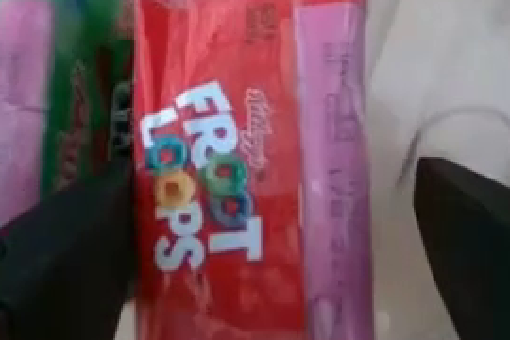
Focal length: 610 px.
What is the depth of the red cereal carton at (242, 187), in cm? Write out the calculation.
Real size: about 3.6 cm
Edge pixels: (136, 190), (366, 184)
Apparent size = sqrt((366 - 136)^2 + (190 - 184)^2) = 230 px
Depth = focal length * real size / apparent size = 610 * 3.6 / 230 = 9.5 cm
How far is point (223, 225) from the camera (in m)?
0.093
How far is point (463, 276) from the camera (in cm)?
9.0
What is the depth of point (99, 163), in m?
0.119
